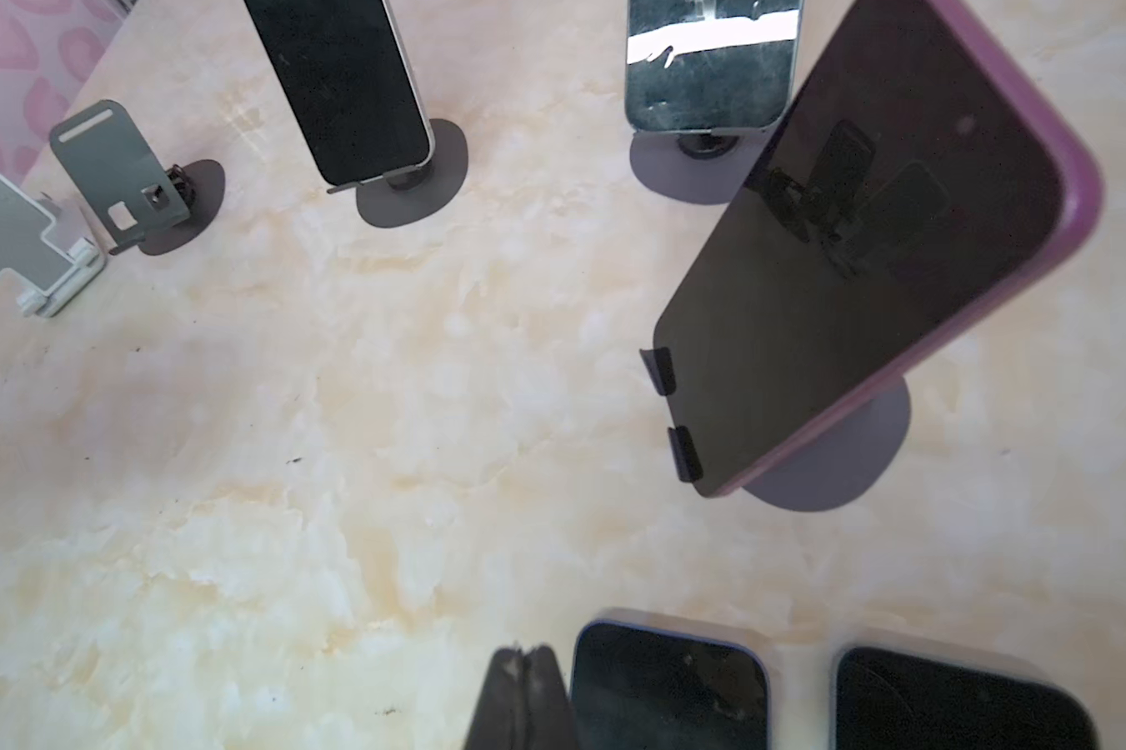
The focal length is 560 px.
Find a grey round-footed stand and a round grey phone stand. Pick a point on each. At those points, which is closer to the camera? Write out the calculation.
Grey round-footed stand: at (826, 475), depth ≈ 22.8 cm
Round grey phone stand: at (403, 197), depth ≈ 36.9 cm
Comparison: 22.8 < 36.9
Answer: grey round-footed stand
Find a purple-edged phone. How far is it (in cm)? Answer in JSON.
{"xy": [920, 194], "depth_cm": 11.4}
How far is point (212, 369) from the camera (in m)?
0.359
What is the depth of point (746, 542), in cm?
22.7
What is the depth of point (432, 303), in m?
0.326
